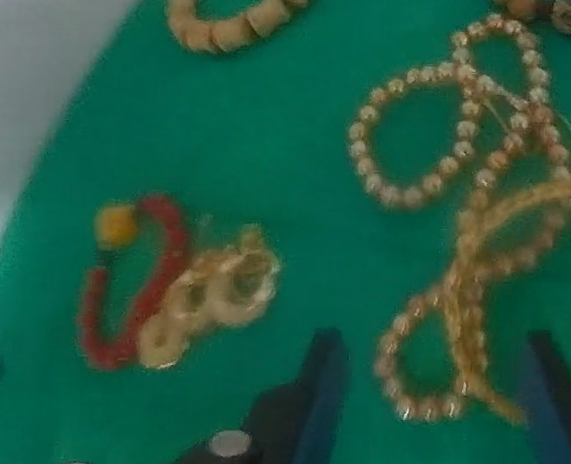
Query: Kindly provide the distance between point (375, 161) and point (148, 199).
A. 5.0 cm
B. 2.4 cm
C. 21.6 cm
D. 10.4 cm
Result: D. 10.4 cm
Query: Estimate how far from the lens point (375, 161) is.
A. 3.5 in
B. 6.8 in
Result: B. 6.8 in
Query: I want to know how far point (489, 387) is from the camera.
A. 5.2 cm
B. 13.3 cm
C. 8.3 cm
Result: B. 13.3 cm
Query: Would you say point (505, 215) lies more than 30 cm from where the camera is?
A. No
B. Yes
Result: A. No
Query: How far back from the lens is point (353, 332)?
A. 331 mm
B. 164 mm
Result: B. 164 mm
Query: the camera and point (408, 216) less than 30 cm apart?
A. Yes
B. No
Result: A. Yes
